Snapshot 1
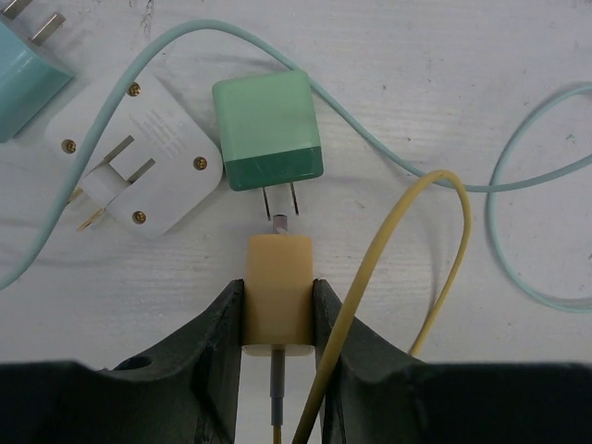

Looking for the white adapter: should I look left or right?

Left

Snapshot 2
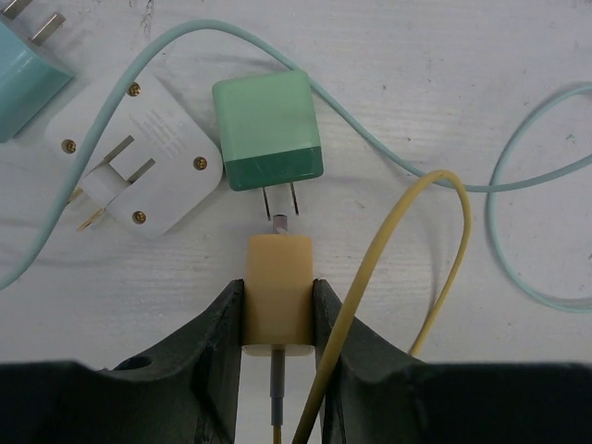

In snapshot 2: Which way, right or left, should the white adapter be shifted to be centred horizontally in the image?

Right

